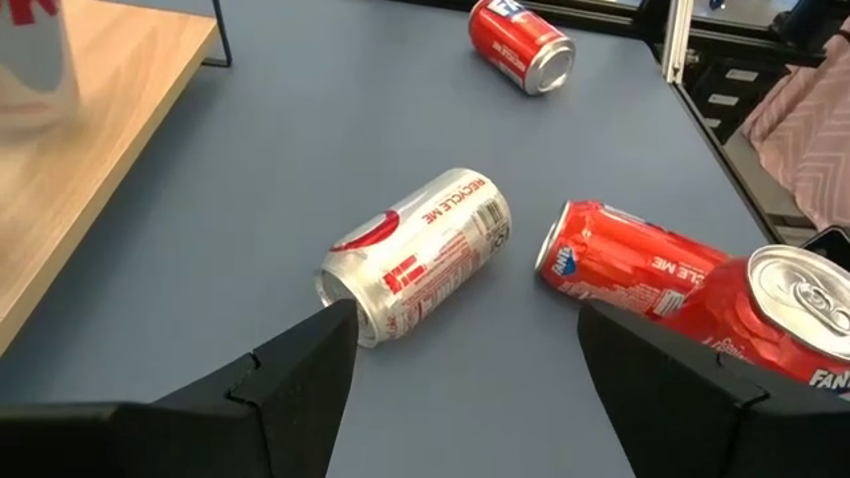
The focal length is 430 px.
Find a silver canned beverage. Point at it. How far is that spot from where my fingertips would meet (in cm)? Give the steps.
Where the fingertips would meet: pixel (468, 318), depth ≈ 11.0 cm
Silver canned beverage: pixel (408, 256), depth ≈ 22.9 cm
Forward = object depth − fingertip depth = 22.9 − 11.0 = 11.9 cm
Right of the fingertips ≈ -2.1 cm
Down from the fingertips ≈ -1.2 cm
Distance = √(forward² + right² + down²) = √(11.9² + (-2.1)² + (-1.2)²) = 12.1 cm
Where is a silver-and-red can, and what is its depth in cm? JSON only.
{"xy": [523, 45], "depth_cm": 43.3}
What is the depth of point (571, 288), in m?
0.277
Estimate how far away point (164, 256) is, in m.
0.275
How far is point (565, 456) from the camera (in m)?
0.232
